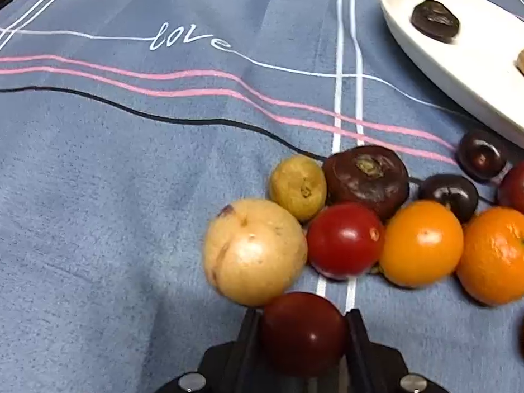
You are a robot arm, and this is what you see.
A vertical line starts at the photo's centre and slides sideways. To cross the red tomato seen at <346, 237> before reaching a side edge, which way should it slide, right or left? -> Right.
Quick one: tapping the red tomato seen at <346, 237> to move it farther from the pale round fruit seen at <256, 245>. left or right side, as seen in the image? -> Left.
